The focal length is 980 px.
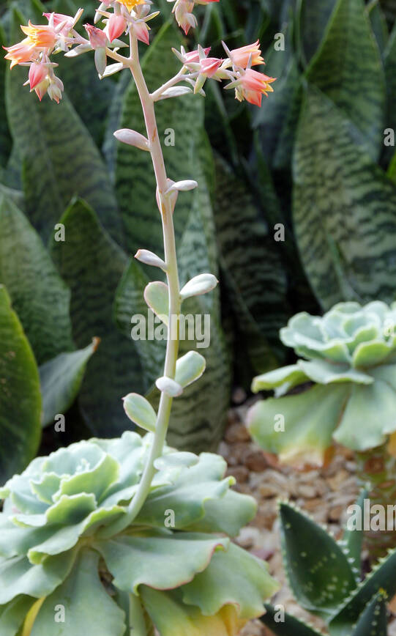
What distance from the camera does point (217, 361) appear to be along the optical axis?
1325mm

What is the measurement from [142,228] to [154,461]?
2.55ft

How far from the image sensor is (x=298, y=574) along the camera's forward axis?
1.12 m

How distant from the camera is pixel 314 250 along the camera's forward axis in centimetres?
152

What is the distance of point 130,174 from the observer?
4.96 ft

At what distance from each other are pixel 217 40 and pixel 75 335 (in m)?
0.70

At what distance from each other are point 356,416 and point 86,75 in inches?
36.1

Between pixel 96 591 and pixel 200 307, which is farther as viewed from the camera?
pixel 200 307

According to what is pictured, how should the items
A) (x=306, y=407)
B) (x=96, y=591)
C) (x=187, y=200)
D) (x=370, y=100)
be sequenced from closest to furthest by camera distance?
(x=96, y=591)
(x=306, y=407)
(x=187, y=200)
(x=370, y=100)

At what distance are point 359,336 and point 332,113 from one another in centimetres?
45

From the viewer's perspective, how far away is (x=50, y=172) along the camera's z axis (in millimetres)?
1528

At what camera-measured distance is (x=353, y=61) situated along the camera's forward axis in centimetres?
167

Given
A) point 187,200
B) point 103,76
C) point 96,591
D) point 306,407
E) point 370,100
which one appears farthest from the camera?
point 370,100

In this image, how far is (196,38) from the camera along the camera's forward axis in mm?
1890

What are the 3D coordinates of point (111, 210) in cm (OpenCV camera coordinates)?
(-14, -17, 155)

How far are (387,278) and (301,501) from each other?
1.22ft

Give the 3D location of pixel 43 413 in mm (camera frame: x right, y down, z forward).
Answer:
(-206, 127, 1296)

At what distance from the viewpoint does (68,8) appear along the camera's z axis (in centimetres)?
184

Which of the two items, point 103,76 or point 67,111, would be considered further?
point 67,111

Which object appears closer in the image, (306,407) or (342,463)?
(306,407)

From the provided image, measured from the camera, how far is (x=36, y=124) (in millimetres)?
1489

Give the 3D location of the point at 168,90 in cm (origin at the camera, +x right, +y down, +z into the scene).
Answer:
(-2, -15, 63)

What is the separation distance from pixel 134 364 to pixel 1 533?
1.91ft
